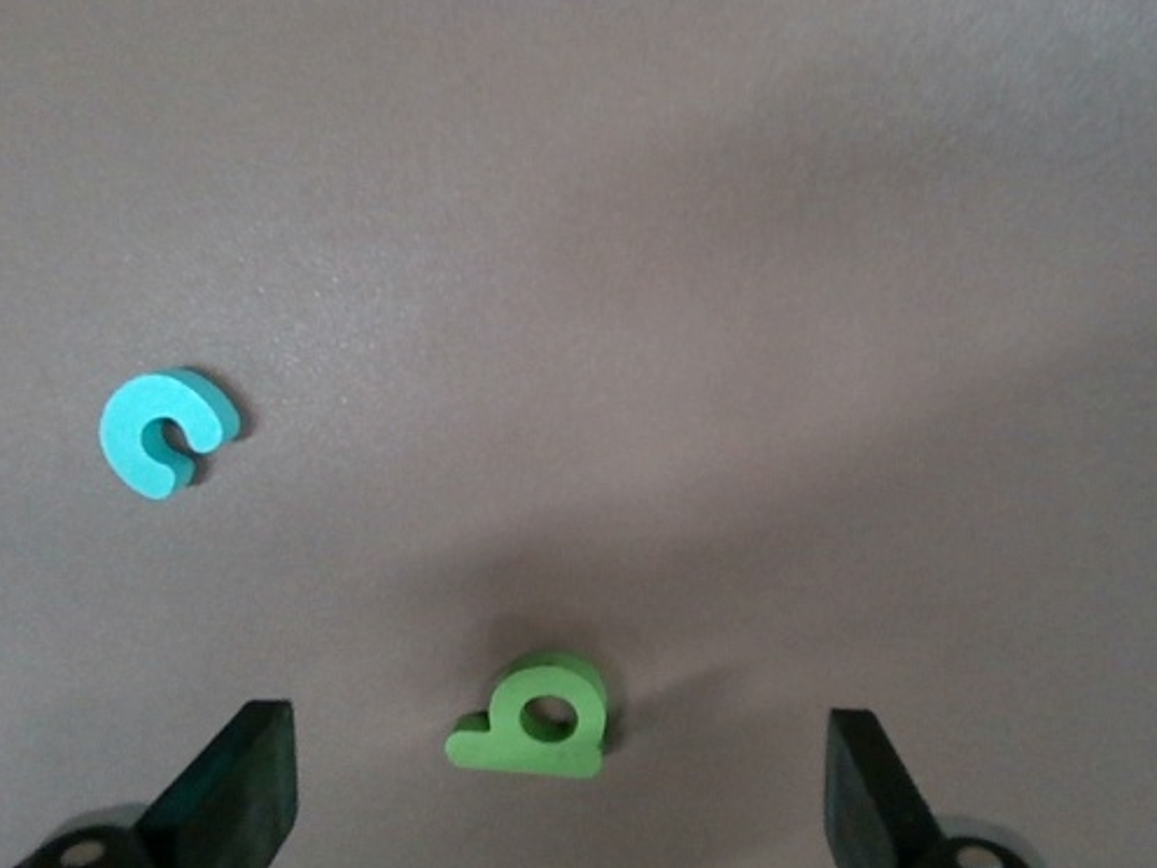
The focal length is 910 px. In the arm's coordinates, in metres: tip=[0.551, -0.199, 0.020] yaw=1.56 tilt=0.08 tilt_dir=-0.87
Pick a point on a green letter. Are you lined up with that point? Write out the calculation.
Green letter: at (537, 722)
Going straight down, the gripper lands at: (572, 703)
Error right in the image ≈ -0.008 m
Error up in the image ≈ -0.006 m
Image right, in the arm's axes = (cos(yaw), sin(yaw)) = (cos(1.56), sin(1.56)) = (0.011, 1.000)
Image up, in the arm's axes = (-sin(yaw), cos(yaw)) = (-1.000, 0.011)
Move = error right × image right + error up × image up = -0.008 × (0.011, 1.000) + (-0.006) × (-1.000, 0.011) = (0.006, -0.008) m
New position = tip + move = (0.551, -0.199) + (0.006, -0.008) = (0.557, -0.207) m
Distance to move = √(0.006² + (-0.008)²) = 0.010 m
Lined up (within 0.02 m)? 0.010 < 0.02, so yes
